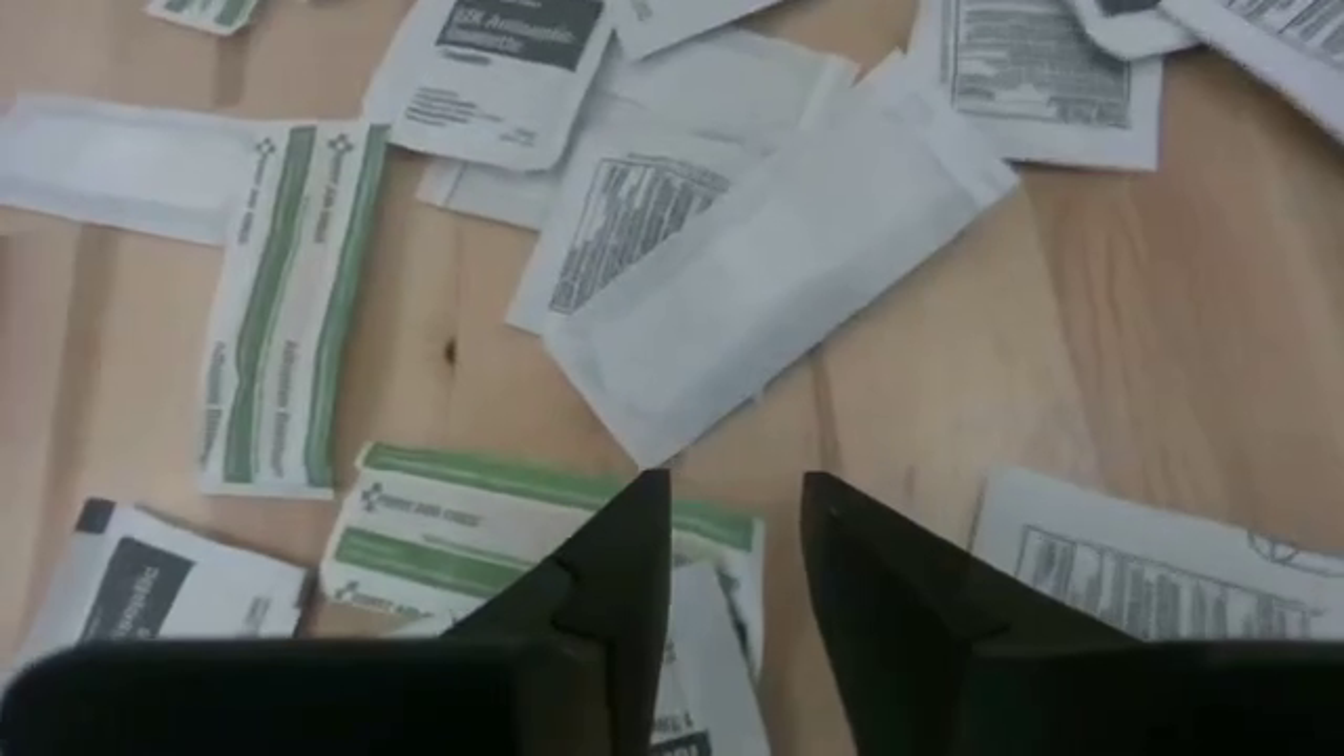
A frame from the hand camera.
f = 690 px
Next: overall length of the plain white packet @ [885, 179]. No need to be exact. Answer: around 9 centimetres
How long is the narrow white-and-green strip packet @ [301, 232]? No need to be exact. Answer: around 8 centimetres
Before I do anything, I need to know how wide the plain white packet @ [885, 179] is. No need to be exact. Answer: around 3 centimetres
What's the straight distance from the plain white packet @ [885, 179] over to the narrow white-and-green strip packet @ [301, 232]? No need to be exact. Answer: around 12 centimetres
